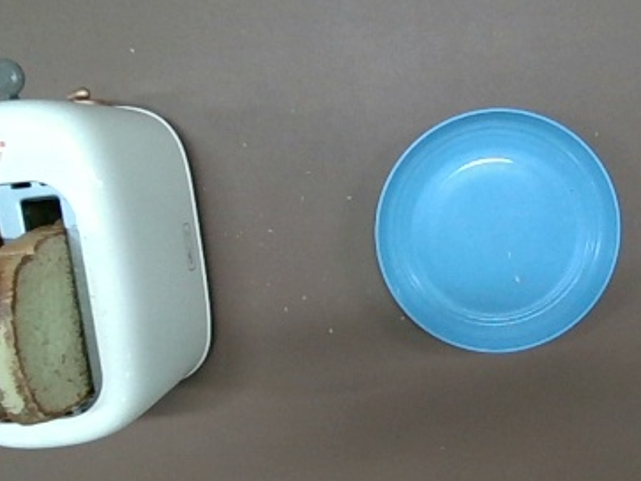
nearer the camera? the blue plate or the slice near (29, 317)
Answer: The slice is closest.
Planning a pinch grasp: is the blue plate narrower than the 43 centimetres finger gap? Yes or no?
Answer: yes
